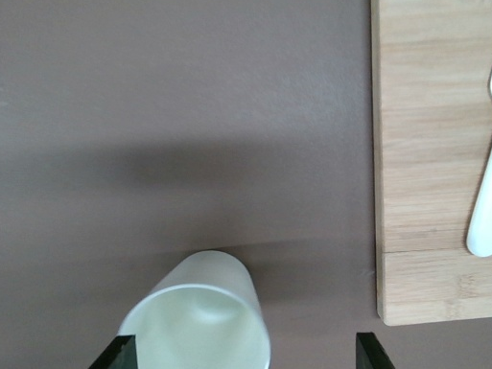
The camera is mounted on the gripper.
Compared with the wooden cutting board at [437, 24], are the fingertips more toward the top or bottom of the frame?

bottom

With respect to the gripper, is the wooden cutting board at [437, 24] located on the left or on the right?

right

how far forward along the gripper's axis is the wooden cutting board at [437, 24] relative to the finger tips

77 millimeters

